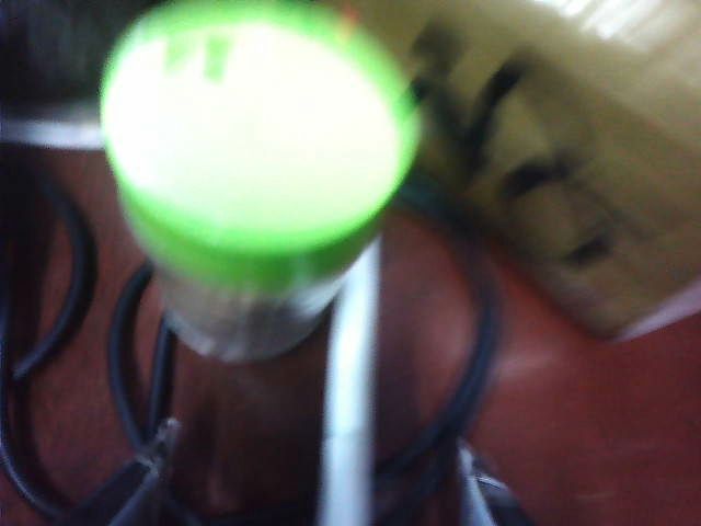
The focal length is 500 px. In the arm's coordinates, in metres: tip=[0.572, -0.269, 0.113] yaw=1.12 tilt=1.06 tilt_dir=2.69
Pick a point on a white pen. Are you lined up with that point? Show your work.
White pen: pixel (351, 384)
Going straight down, the gripper lands at: (319, 488)
Offset right in the image ≈ 0.007 m
Offset up in the image ≈ 0.025 m
Image right, in the arm's axes = (cos(yaw), sin(yaw)) = (cos(1.12), sin(1.12)) = (0.436, 0.900)
Image up, in the arm's axes = (-sin(yaw), cos(yaw)) = (-0.900, 0.436)
Move = offset right × image right + offset up × image up = 0.007 × (0.436, 0.900) + 0.025 × (-0.900, 0.436) = (-0.019, 0.017) m
New position = tip + move = (0.572, -0.269) + (-0.019, 0.017) = (0.553, -0.252) m
Length of the move = √((-0.019)² + 0.017²) = 0.025 m
Lined up (within 0.02 m)? 0.025 ≥ 0.02, so no
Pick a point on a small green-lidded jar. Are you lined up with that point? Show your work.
Small green-lidded jar: pixel (257, 144)
Going straight down, the gripper lands at: (319, 488)
Offset right in the image ≈ -0.009 m
Offset up in the image ≈ 0.039 m
Image right, in the arm's axes = (cos(yaw), sin(yaw)) = (cos(1.12), sin(1.12)) = (0.436, 0.900)
Image up, in the arm's axes = (-sin(yaw), cos(yaw)) = (-0.900, 0.436)
Move = offset right × image right + offset up × image up = -0.009 × (0.436, 0.900) + 0.039 × (-0.900, 0.436) = (-0.039, 0.009) m
New position = tip + move = (0.572, -0.269) + (-0.039, 0.009) = (0.533, -0.260) m
Length of the move = √((-0.039)² + 0.009²) = 0.040 m
Lined up (within 0.02 m)? 0.040 ≥ 0.02, so no
